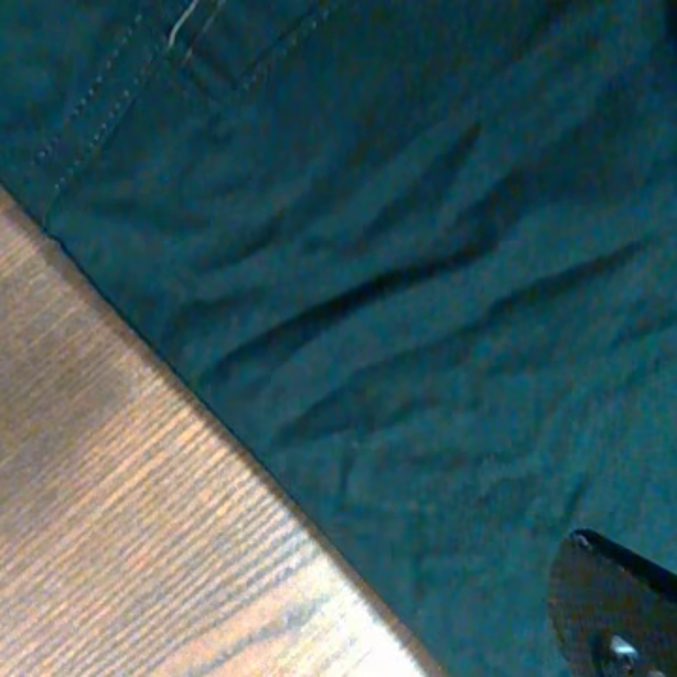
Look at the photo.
gripper tip distance to the large dark navy garment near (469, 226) (cm): 14.9
